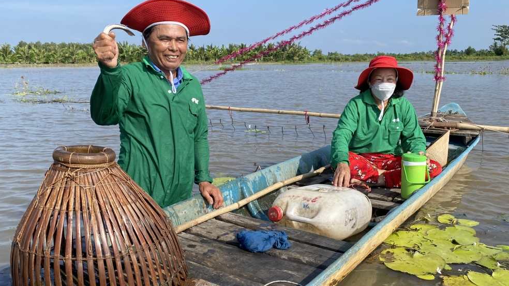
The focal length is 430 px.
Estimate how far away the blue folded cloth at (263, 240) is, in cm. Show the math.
Opposite edges: (238, 241), (288, 241)
True size ≈ 34.8 cm
Apparent size = 288 - 238 = 50 px
Depth = focal length · true size / apparent size = 430 · 34.8 / 50 = 299.3 cm
